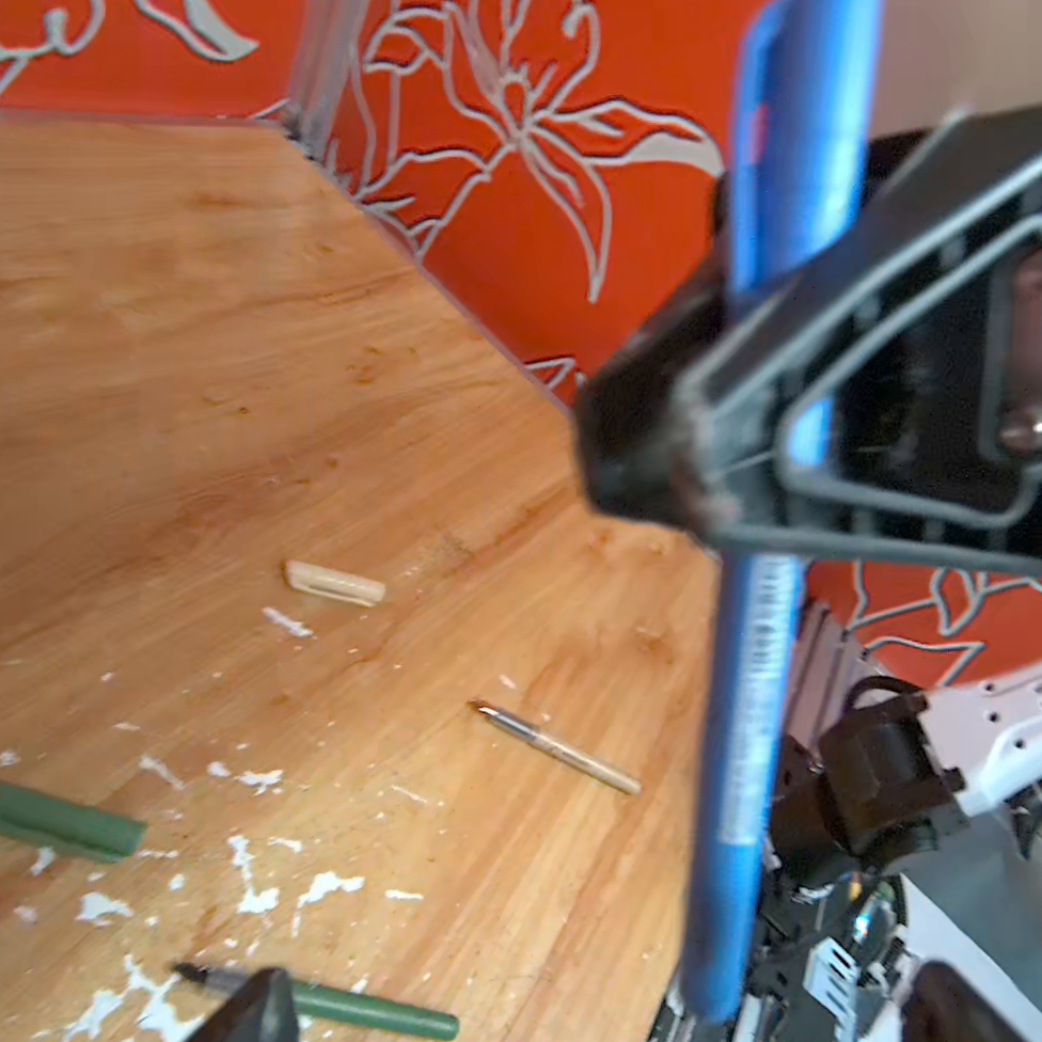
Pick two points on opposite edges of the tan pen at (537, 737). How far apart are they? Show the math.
True span ≈ 12.6 cm
Endpoints: (470, 702), (638, 791)
Span in the image = √((638 - 470)² + (791 - 702)²) = 190 px
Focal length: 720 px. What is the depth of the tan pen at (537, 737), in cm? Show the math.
Depth = focal length · true span / span in the image = 720 · 12.6 / 190 = 47.7 cm
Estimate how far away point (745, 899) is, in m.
0.112
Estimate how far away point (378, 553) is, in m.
0.480
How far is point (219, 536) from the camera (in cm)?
42.1
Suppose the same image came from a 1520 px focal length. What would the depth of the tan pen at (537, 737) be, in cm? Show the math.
Depth = focal length · true span / span in the image = 1520 · 12.6 / 190 = 100.8 cm
